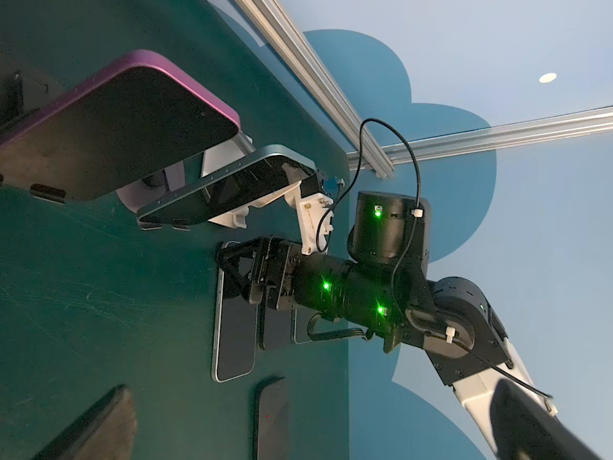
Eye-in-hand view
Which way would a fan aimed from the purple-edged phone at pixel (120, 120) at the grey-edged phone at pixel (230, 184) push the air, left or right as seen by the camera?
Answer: right
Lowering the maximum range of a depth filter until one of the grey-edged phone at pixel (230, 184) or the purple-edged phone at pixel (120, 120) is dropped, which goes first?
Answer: the grey-edged phone
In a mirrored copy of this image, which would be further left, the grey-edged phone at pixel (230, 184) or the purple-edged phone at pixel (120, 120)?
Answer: the grey-edged phone
